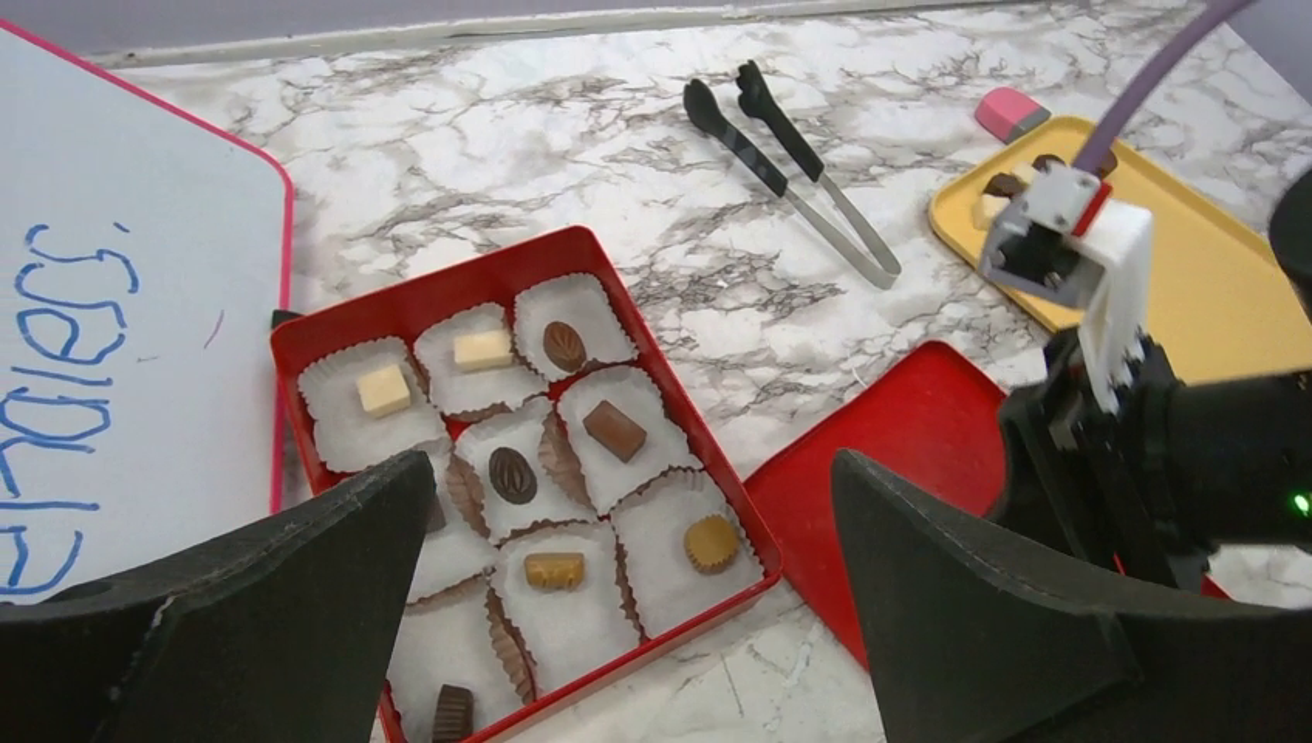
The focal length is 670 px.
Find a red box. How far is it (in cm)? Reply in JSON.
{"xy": [412, 305], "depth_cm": 41.5}
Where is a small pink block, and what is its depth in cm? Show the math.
Position in the image: (1009, 112)
Edges: (986, 96), (1029, 129)
Size in the image = √((1029 - 986)² + (129 - 96)²) = 54 px
Physical size ≈ 4.8 cm
Distance = focal length · physical size / size in the image = 670 · 4.8 / 54 = 59.6 cm
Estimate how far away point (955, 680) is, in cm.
8.8
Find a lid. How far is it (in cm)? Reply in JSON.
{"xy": [918, 421], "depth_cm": 44.3}
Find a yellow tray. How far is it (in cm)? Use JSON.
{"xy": [1227, 321], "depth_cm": 50.5}
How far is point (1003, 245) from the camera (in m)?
0.227
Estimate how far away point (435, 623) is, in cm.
35.1
